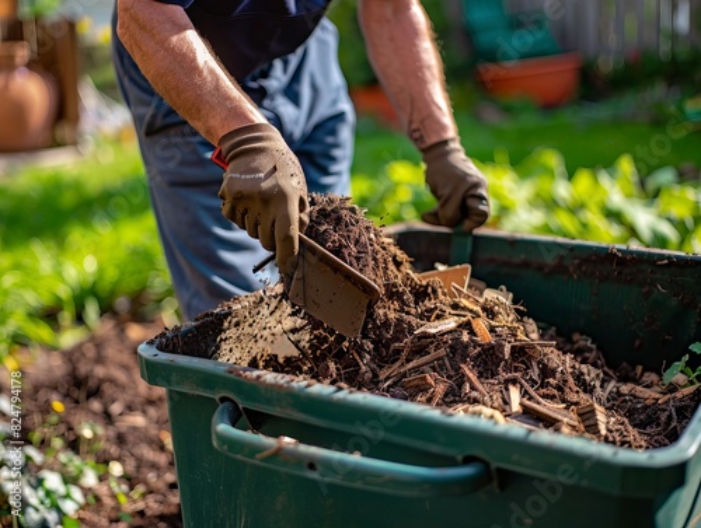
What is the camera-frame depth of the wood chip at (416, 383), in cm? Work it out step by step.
Edges: (403, 387), (433, 379)
True span parallel to the image plane ≈ 5.3 cm
Span in the image = √((433 − 403)² + (387 − 379)²) = 31 px
Focal length ≈ 880 px
Distance = focal length × true span ÷ span in the image = 880 × 5.3 ÷ 31 = 150.5 cm
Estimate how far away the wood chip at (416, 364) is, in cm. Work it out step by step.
Edges: (387, 376), (446, 351)
True span parallel to the image plane ≈ 11.2 cm
Span in the image = √((446 − 387)² + (376 − 351)²) = 64 px
Distance = focal length × true span ÷ span in the image = 880 × 11.2 ÷ 64 = 154.0 cm
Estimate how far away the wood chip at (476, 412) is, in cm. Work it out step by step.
Edges: (451, 408), (506, 421)
True span parallel to the image plane ≈ 8.5 cm
Span in the image = √((506 − 451)² + (421 − 408)²) = 57 px
Distance = focal length × true span ÷ span in the image = 880 × 8.5 ÷ 57 = 131.2 cm
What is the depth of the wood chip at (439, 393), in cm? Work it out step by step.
Edges: (444, 381), (431, 405)
True span parallel to the image plane ≈ 4.5 cm
Span in the image = √((444 − 431)² + (405 − 381)²) = 27 px
Distance = focal length × true span ÷ span in the image = 880 × 4.5 ÷ 27 = 146.7 cm
